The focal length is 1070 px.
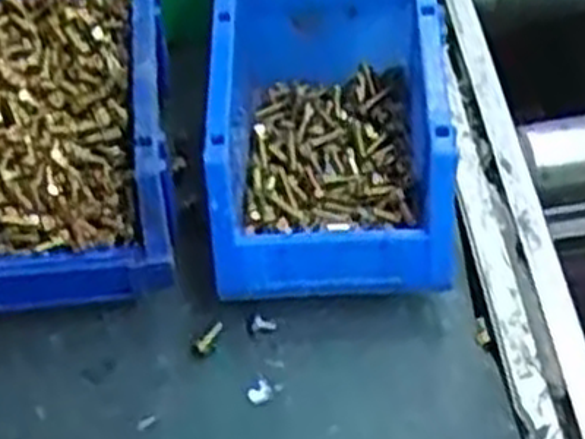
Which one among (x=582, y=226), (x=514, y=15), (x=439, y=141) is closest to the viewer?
(x=439, y=141)

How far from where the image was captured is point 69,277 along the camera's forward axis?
0.479 m

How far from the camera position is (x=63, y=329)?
49.6 centimetres

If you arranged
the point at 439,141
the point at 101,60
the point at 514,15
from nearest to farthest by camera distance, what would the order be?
the point at 439,141
the point at 101,60
the point at 514,15

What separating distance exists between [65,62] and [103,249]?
100 mm

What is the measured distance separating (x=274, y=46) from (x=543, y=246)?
17.3 cm

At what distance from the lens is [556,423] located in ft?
1.580

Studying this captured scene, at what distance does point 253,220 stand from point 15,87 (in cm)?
12.6

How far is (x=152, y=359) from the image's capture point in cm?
48.4

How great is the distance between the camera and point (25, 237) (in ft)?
1.573

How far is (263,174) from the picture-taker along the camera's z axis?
52.3cm

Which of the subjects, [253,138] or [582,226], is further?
[582,226]

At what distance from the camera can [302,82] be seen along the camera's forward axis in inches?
22.09

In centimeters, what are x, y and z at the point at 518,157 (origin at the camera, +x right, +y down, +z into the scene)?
(12.4, -3.4, 57.8)

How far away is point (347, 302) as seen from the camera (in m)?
0.489

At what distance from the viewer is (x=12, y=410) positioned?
1.548ft

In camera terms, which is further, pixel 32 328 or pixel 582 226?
pixel 582 226

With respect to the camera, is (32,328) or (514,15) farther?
(514,15)

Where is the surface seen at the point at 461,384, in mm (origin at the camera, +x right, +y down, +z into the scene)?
(76, 74, 474)

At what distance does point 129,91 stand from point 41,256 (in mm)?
89

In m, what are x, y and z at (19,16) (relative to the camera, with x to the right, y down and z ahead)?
(-0.132, -0.098, 0.534)

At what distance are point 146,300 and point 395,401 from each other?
0.406 ft

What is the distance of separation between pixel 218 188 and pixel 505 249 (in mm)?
162
